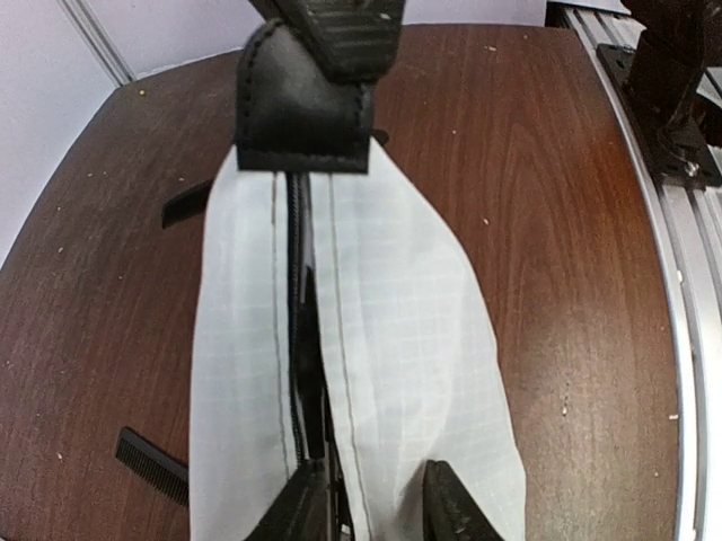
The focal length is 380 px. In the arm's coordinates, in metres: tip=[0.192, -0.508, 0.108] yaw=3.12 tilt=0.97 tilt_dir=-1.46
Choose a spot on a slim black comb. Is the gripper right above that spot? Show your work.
Slim black comb: at (149, 462)
Where the gripper would land: (375, 478)
Offset right in the image ≈ -0.164 m
Offset up in the image ≈ -0.003 m
Image right, in the arm's axes = (cos(yaw), sin(yaw)) = (cos(3.12), sin(3.12)) = (-1.000, 0.022)
Image up, in the arm's axes = (-sin(yaw), cos(yaw)) = (-0.022, -1.000)
Move = offset right · image right + offset up · image up = -0.164 · (-1.000, 0.022) + (-0.003) · (-0.022, -1.000) = (0.164, -0.001) m
New position = tip + move = (0.192, -0.508) + (0.164, -0.001) = (0.356, -0.509) m
Distance to move = √(0.164² + (-0.001)²) = 0.164 m
Lined up (within 0.02 m)? 0.164 ≥ 0.02, so no
